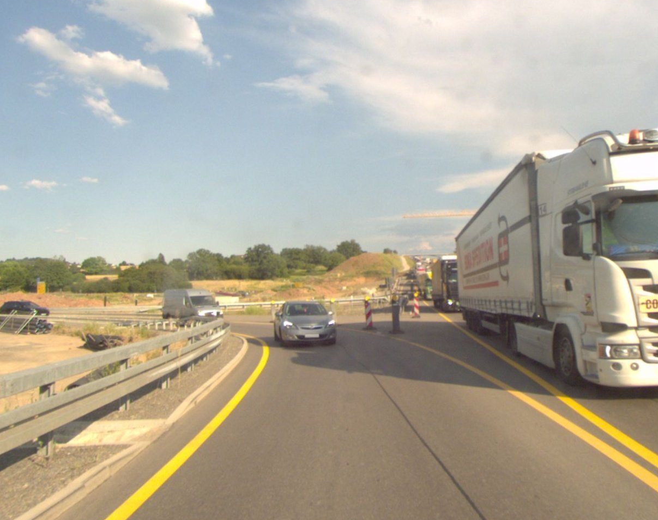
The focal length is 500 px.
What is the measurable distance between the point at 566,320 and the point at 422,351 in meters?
6.55

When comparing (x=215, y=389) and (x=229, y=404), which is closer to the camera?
(x=229, y=404)

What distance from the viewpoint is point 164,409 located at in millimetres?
7549

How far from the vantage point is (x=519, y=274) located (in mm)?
9787

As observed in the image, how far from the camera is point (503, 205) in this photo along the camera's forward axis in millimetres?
10997

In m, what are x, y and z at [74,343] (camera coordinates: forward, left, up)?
(32.39, 15.57, -5.30)

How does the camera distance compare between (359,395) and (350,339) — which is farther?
(350,339)

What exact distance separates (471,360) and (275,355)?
18.9ft

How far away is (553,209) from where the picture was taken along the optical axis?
7924mm

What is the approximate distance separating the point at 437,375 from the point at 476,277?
718cm

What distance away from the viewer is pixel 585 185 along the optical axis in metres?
6.68

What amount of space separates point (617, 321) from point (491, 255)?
6.80m

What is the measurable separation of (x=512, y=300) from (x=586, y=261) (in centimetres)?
333

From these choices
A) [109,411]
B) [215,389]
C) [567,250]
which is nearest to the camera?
[109,411]

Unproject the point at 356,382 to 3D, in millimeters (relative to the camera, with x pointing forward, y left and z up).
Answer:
(9247, -566, -2334)

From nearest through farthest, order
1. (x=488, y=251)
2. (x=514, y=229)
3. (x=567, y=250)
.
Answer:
(x=567, y=250), (x=514, y=229), (x=488, y=251)

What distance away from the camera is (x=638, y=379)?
19.7 ft

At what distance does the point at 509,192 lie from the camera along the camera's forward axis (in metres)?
10.4

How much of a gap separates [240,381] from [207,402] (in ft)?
6.39

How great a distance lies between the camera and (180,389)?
31.0 ft

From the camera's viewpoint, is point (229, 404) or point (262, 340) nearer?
point (229, 404)

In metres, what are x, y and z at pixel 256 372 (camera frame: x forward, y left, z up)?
(11.17, 1.54, -2.53)

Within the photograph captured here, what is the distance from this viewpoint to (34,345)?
31179 millimetres
